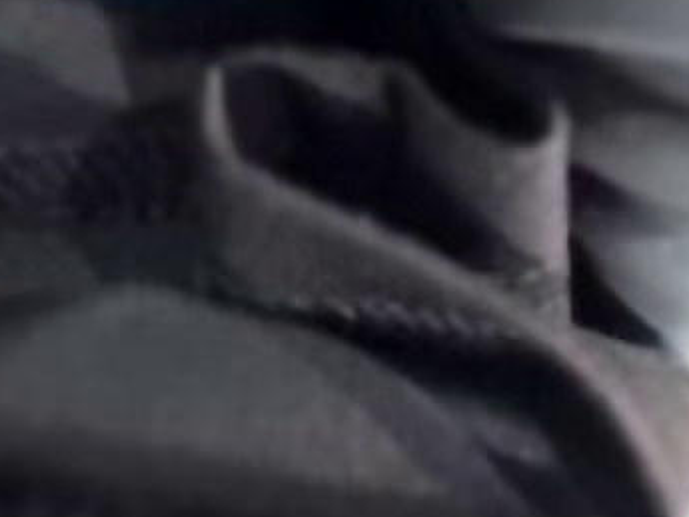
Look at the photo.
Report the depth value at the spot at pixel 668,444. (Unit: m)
0.066
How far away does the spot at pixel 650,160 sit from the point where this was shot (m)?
0.068
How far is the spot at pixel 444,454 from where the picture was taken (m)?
0.059
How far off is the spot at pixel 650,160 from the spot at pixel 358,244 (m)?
0.034
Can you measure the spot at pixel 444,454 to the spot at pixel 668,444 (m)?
0.027
